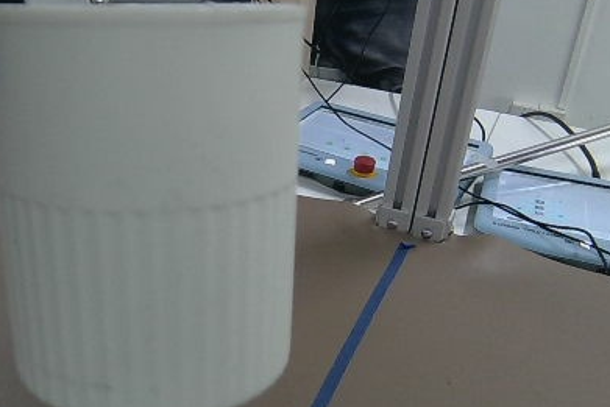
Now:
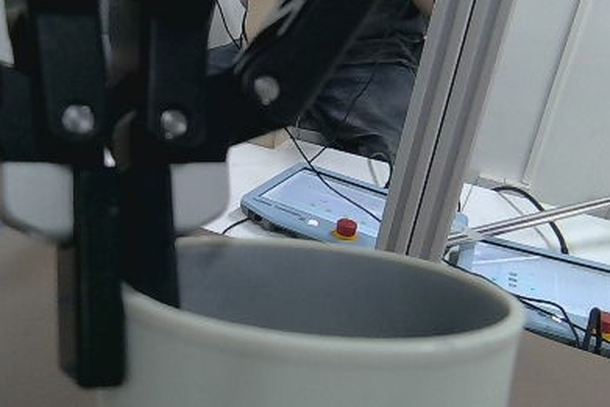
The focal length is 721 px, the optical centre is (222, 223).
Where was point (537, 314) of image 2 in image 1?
[564, 241]
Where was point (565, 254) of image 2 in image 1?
[596, 179]
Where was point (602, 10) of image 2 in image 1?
out of view
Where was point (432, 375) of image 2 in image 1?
moved
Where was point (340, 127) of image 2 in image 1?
[359, 61]
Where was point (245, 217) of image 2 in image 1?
hidden
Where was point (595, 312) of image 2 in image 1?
out of view
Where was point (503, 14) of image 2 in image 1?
out of view
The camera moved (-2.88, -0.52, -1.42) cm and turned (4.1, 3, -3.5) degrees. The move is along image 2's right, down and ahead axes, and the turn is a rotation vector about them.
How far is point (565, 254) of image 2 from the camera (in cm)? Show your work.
Match in image 1: (596, 179)
Lens distortion: small
Without the rotation = (596, 179) rotated by (-4.1, -3, 3.5) degrees = (549, 252)
Parallax in x = 549 - 565 = -16 px
Pixels from centre = 549 - 222 = 327 px
Depth = (focal length * move right - pixels from centre * move ahead) / parallax = (721 * (-2.88) - 327 * (-1.42)) / (-16) = (-2076.48 - (-464.34)) / (-16) = -1612.14 / (-16) = 100.8 cm
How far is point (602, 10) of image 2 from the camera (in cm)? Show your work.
Match in image 1: out of view, so can't triangulate
Depth ~ 220.9 cm
